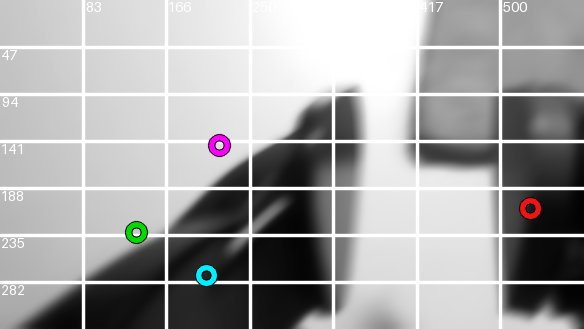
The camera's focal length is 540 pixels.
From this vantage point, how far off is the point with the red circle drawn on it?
About 8.2 centimeters from the camera.
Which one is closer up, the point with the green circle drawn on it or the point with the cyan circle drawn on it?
The point with the cyan circle drawn on it is nearer.
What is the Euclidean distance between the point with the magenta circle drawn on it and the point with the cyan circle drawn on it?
Close to 8.3 centimeters.
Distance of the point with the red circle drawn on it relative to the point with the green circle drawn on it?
Roughly 10.3 centimeters.
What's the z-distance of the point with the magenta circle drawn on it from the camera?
I'd estimate 15.8 centimeters.
